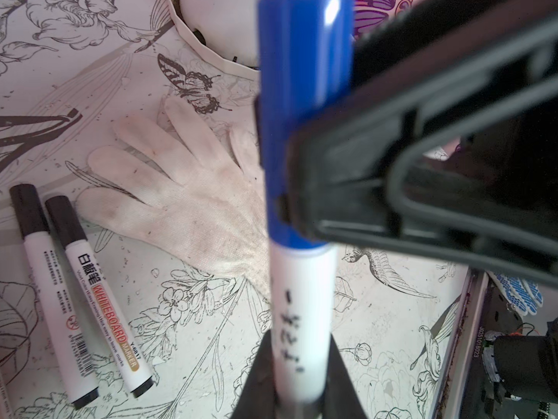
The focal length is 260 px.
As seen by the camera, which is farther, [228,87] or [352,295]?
[228,87]

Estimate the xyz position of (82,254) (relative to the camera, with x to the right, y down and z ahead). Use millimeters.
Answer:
(-133, 28, 189)

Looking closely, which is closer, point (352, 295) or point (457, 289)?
point (352, 295)

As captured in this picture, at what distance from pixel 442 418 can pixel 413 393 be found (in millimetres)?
44

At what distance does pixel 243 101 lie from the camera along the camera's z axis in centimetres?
30.2

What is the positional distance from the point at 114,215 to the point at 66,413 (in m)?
0.12

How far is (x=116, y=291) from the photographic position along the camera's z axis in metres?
0.20

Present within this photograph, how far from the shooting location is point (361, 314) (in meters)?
0.28

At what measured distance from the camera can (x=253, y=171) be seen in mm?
272

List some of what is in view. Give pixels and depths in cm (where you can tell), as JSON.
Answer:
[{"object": "blue pen cap", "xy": [304, 103]}, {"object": "white-barrelled pen", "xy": [301, 324], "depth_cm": 5.7}, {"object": "capped pens", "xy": [102, 304], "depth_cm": 18.5}]

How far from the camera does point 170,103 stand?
0.26m

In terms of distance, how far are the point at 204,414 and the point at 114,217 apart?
15.1cm

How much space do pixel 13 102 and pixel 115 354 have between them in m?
0.19

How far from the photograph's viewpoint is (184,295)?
0.22 meters

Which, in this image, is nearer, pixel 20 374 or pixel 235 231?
pixel 20 374

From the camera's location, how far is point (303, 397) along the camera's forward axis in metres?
0.06

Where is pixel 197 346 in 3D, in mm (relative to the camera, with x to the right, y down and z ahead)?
(-61, 98, 208)

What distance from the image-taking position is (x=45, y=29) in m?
0.24
